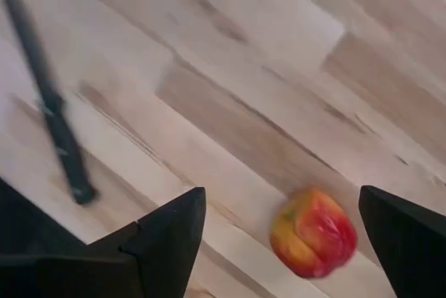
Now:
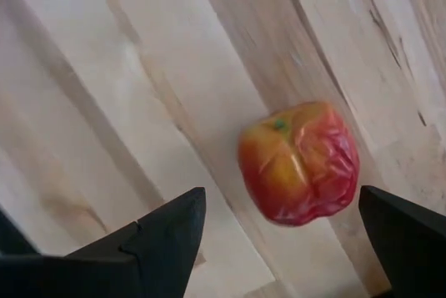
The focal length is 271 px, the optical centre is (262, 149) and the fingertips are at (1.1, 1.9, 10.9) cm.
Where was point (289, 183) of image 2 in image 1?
[302, 257]
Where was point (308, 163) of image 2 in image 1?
[307, 242]
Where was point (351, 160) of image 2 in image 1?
[337, 229]
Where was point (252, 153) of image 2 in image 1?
[276, 243]
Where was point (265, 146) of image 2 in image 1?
[281, 237]
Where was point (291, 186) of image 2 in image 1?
[304, 258]
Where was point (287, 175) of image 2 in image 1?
[298, 253]
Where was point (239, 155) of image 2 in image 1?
[270, 243]
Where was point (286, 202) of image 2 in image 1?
[306, 269]
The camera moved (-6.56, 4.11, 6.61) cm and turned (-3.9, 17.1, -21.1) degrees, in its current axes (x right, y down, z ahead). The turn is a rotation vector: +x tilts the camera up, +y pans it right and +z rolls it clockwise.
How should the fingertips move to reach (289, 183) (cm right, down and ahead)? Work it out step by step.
Match in image 1: (302, 257)
Lens distortion: small
With the camera's turn undone = (302, 257) rotated by (3.9, -17.1, 21.1) degrees = (184, 231)
Parallax in x = 184 - 289 = -105 px
Pixels from centre = 184 - 262 = -78 px
Depth = (focal length * move right - pixels from centre * move ahead) / parallax = (271 * (-6.56) - (-78) * 6.61) / (-105) = (-1777.76 - (-515.58)) / (-105) = -1262.18 / (-105) = 12.0 cm
Right of the camera = (x - centre x) * depth / focal length = (289 - 262) * 12.0 / 271 = 1.2 cm
Down from the camera = (y - centre y) * depth / focal length = (183 - 149) * 12.0 / 271 = 1.5 cm
From the fingertips = (right, down, depth) - fingertips = (1.2, 1.5, 12.0) - (1.1, 1.9, 10.9) = (0.1, -0.4, 1.1) cm
Between the fingers? maybe
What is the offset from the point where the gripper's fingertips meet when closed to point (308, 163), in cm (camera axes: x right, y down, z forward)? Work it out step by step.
Match in image 1: (307, 242)
Lens distortion: small
With the camera's turn undone = (307, 242) rotated by (3.9, -17.1, 21.1) degrees = (194, 218)
Parallax in x = 194 - 308 = -114 px
Pixels from centre = 194 - 262 = -68 px
Depth = (focal length * move right - pixels from centre * move ahead) / parallax = (271 * (-6.56) - (-68) * 6.61) / (-114) = (-1777.76 - (-449.48)) / (-114) = -1328.28 / (-114) = 11.7 cm
Right of the camera = (x - centre x) * depth / focal length = (308 - 262) * 11.7 / 271 = 2.0 cm
Down from the camera = (y - centre y) * depth / focal length = (163 - 149) * 11.7 / 271 = 0.6 cm
From the fingertips = (right, down, depth) - fingertips = (2.0, 0.6, 11.7) - (1.1, 1.9, 10.9) = (0.9, -1.3, 0.8) cm
Between the fingers? maybe
